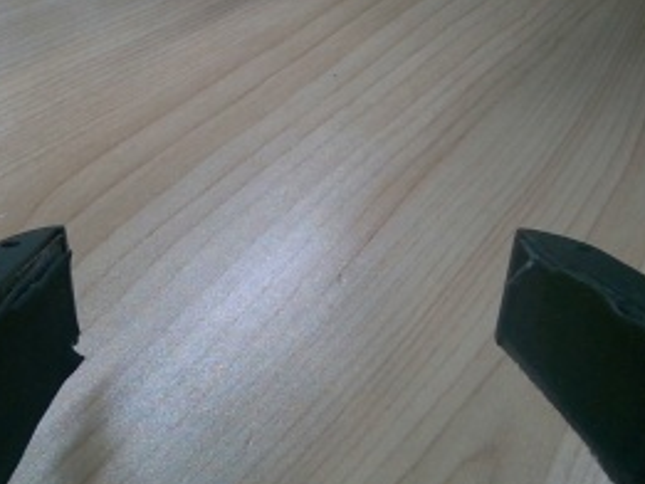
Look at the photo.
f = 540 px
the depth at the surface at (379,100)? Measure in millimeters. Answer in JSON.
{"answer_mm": 194}
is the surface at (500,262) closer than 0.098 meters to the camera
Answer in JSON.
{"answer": false}
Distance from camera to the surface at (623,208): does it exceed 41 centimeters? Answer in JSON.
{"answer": false}
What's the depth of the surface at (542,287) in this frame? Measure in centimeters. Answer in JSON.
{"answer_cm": 9.3}
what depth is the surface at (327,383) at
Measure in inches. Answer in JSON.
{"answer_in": 5.1}
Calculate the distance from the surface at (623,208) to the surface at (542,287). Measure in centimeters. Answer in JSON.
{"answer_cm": 11.5}
